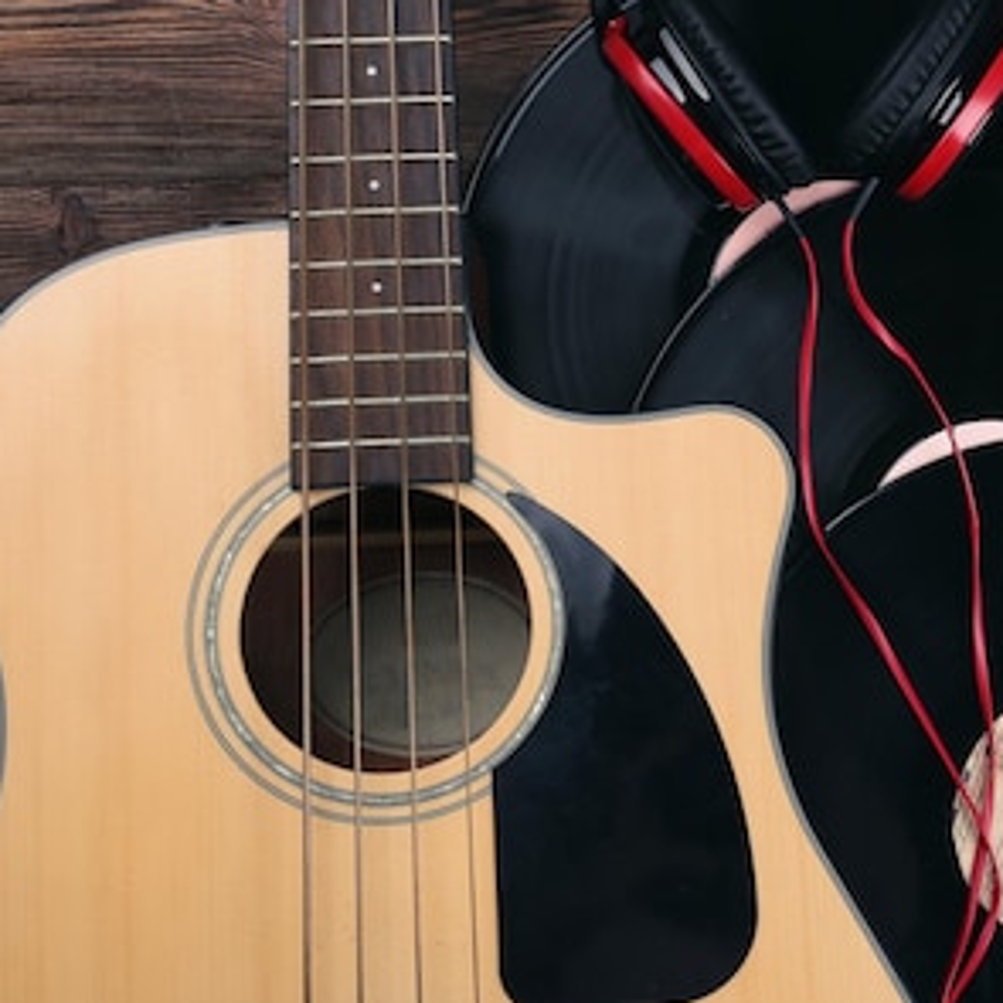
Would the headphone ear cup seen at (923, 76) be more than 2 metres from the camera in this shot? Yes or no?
no
